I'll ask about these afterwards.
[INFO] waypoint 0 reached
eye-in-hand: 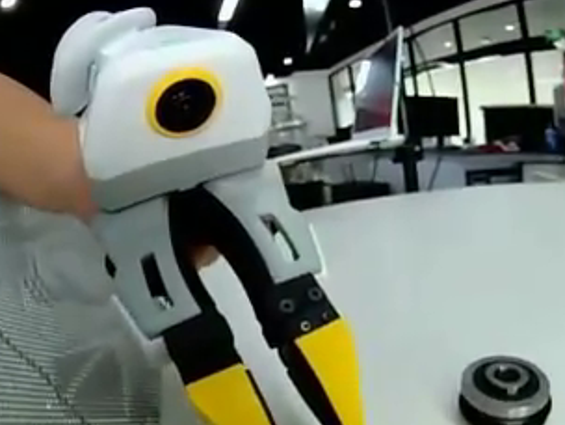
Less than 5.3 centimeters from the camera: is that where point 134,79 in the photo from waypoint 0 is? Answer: No.
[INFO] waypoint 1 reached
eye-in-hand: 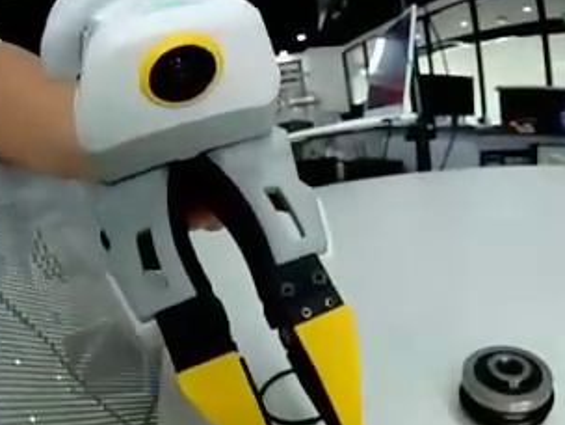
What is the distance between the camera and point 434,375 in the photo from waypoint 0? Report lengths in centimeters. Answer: Roughly 18.2 centimeters.
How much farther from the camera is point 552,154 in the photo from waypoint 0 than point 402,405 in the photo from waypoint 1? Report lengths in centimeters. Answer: 186.9 centimeters.
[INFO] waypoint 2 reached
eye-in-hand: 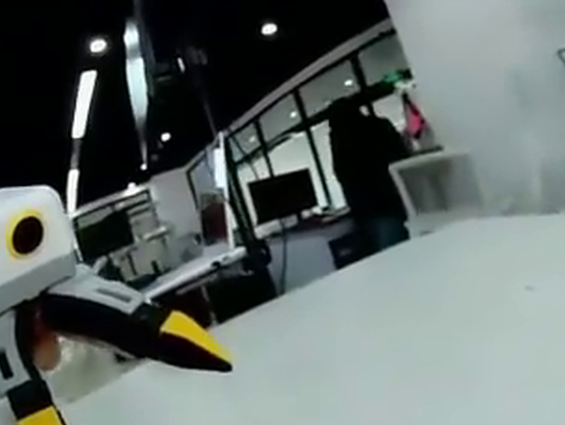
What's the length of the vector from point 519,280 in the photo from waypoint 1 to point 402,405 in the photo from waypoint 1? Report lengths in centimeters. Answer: Roughly 16.6 centimeters.
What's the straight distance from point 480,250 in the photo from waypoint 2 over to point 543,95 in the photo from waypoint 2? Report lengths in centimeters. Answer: Roughly 190.1 centimeters.
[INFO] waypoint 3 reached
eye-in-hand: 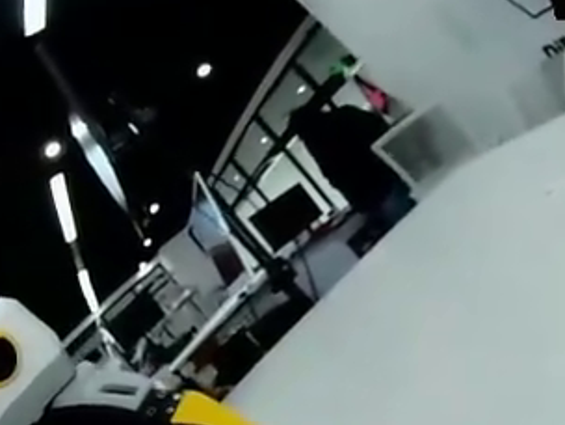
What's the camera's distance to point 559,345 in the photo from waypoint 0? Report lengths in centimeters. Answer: Roughly 18.3 centimeters.
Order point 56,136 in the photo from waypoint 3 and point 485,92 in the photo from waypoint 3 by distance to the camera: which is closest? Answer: Point 485,92 in the photo from waypoint 3.
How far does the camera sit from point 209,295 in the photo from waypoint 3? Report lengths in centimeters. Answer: Roughly 428.3 centimeters.
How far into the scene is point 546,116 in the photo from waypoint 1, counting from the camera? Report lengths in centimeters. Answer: Roughly 236.2 centimeters.
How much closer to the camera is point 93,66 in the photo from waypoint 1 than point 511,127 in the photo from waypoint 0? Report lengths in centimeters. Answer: 258.1 centimeters.
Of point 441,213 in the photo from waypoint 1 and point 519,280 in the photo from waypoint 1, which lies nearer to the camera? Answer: Point 519,280 in the photo from waypoint 1.
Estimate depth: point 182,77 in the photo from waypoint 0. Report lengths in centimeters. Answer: Roughly 13.0 centimeters.
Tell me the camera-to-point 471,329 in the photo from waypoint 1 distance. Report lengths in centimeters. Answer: Roughly 20.3 centimeters.
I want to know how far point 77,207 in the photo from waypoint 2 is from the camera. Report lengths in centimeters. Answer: Roughly 430.7 centimeters.
